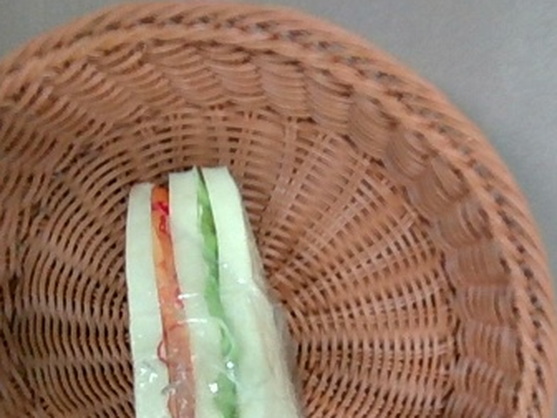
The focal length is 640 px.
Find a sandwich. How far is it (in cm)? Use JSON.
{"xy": [217, 405], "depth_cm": 22.6}
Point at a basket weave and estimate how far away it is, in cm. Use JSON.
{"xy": [402, 247], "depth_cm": 29.8}
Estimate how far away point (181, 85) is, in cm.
27.0
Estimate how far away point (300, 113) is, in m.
0.280
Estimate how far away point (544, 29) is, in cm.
28.4
